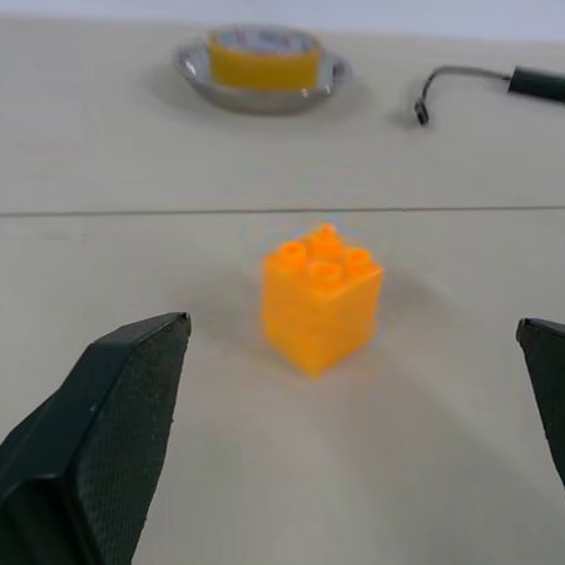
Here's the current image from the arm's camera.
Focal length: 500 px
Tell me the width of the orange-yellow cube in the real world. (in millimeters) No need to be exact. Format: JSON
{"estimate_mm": 51}

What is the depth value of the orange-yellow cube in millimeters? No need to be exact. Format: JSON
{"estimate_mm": 181}

